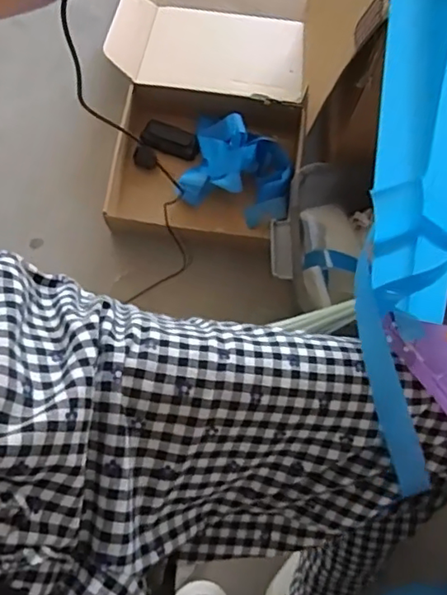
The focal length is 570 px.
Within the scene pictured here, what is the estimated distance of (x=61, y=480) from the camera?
357mm

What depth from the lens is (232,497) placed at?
46.7cm

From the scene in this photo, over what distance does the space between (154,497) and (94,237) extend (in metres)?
0.770

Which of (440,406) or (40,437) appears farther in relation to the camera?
(440,406)

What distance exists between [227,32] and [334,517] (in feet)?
3.161

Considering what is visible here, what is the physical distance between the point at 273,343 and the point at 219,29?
883mm

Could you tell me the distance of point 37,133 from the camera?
1.103 metres

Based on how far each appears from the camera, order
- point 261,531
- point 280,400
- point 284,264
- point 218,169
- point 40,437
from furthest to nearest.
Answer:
point 218,169, point 284,264, point 261,531, point 280,400, point 40,437

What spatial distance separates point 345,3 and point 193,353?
1690 millimetres

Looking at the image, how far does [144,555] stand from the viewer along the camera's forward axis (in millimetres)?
416

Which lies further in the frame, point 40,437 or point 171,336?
point 171,336

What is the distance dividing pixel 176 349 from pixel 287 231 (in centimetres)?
47.3

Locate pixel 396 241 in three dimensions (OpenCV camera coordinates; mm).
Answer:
(143, -47, 466)

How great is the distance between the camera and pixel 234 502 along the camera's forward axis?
0.470 metres

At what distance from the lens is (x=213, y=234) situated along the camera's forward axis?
0.956m

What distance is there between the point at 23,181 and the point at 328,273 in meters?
0.621

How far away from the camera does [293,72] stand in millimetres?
1060

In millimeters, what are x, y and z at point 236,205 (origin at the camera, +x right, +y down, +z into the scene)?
(24, -169, 1036)

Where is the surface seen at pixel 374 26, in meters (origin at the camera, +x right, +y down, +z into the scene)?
(0.185, -0.330, 0.677)

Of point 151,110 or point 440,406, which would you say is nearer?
point 440,406

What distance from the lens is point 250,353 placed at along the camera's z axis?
44.1 centimetres

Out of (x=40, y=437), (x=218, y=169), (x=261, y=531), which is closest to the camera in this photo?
(x=40, y=437)

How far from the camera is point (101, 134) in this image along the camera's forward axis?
1.105 metres
